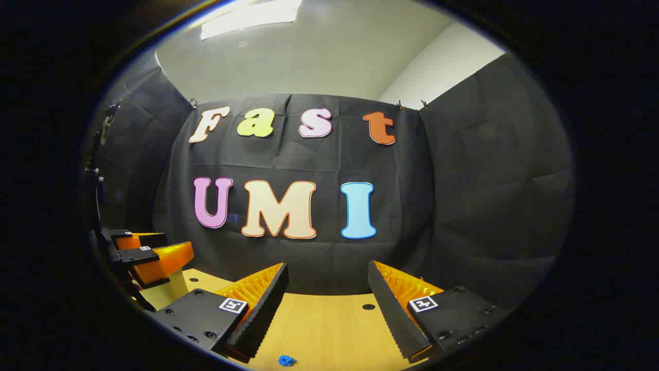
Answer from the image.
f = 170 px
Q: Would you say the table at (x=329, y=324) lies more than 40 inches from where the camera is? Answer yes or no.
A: No.
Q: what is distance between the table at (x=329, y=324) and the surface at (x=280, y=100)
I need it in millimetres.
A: About 1337 millimetres.
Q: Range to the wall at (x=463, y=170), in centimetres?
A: 53.2 centimetres, roughly.
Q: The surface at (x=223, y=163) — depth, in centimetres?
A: Somewhere near 75.4 centimetres.
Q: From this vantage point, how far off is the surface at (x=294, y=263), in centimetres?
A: I'd say 65.2 centimetres.
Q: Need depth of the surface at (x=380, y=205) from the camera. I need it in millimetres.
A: Around 707 millimetres.
